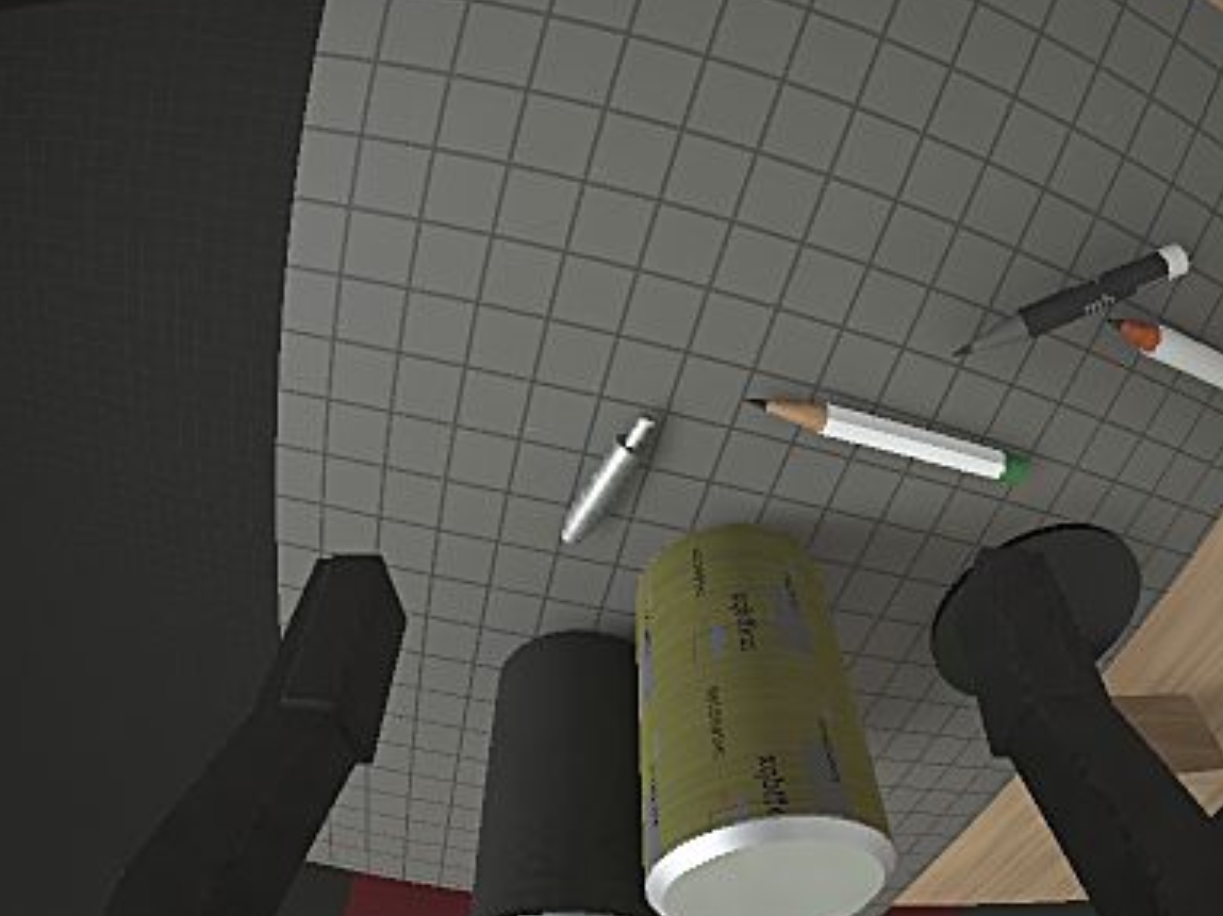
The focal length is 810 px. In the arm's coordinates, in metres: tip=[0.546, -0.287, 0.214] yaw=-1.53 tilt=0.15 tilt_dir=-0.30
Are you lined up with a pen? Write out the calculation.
Pen: at (1084, 298)
Where the gripper would land: (655, 290)
Error right in the picture ≈ 0.128 m
Error up in the picture ≈ 0.004 m
Picture right, in the arm's axes = (cos(yaw), sin(yaw)) = (cos(-1.53), sin(-1.53)) = (0.041, -0.999)
Picture up, in the arm's axes = (-sin(yaw), cos(yaw)) = (0.999, 0.041)
Move = error right × picture right + error up × picture up = 0.128 × (0.041, -0.999) + 0.004 × (0.999, 0.041) = (0.009, -0.128) m
New position = tip + move = (0.546, -0.287) + (0.009, -0.128) = (0.555, -0.415) m
Length of the move = √(0.009² + (-0.128)²) = 0.128 m
Lined up (within 0.02 m)? 0.128 ≥ 0.02, so no
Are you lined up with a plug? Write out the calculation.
Plug: at (608, 480)
Where the gripper would land: (655, 290)
Error right in the picture ≈ -0.016 m
Error up in the picture ≈ -0.057 m
Picture right, in the arm's axes = (cos(yaw), sin(yaw)) = (cos(-1.53), sin(-1.53)) = (0.041, -0.999)
Picture up, in the arm's axes = (-sin(yaw), cos(yaw)) = (0.999, 0.041)
Move = error right × picture right + error up × picture up = -0.016 × (0.041, -0.999) + (-0.057) × (0.999, 0.041) = (-0.058, 0.014) m
New position = tip + move = (0.546, -0.287) + (-0.058, 0.014) = (0.488, -0.273) m
Length of the move = √((-0.058)² + 0.014²) = 0.060 m
Lined up (within 0.02 m)? 0.060 ≥ 0.02, so no
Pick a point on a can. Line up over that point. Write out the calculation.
Can: at (752, 742)
Where the gripper would land: (655, 290)
Error right in the picture ≈ 0.019 m
Error up in the picture ≈ -0.080 m
Picture right, in the arm's axes = (cos(yaw), sin(yaw)) = (cos(-1.53), sin(-1.53)) = (0.041, -0.999)
Picture up, in the arm's axes = (-sin(yaw), cos(yaw)) = (0.999, 0.041)
Move = error right × picture right + error up × picture up = 0.019 × (0.041, -0.999) + (-0.080) × (0.999, 0.041) = (-0.079, -0.022) m
New position = tip + move = (0.546, -0.287) + (-0.079, -0.022) = (0.467, -0.309) m
Length of the move = √((-0.079)² + (-0.022)²) = 0.082 m
Lined up to begin with (within 0.02 m)? 0.082 ≥ 0.02, so no
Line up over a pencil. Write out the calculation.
Pencil: at (902, 438)
Where the gripper would land: (655, 290)
Error right in the picture ≈ 0.075 m
Error up in the picture ≈ -0.046 m
Picture right, in the arm's axes = (cos(yaw), sin(yaw)) = (cos(-1.53), sin(-1.53)) = (0.041, -0.999)
Picture up, in the arm's axes = (-sin(yaw), cos(yaw)) = (0.999, 0.041)
Move = error right × picture right + error up × picture up = 0.075 × (0.041, -0.999) + (-0.046) × (0.999, 0.041) = (-0.043, -0.077) m
New position = tip + move = (0.546, -0.287) + (-0.043, -0.077) = (0.503, -0.364) m
Length of the move = √((-0.043)² + (-0.077)²) = 0.088 m
Lined up to begin with (within 0.02 m)? 0.088 ≥ 0.02, so no
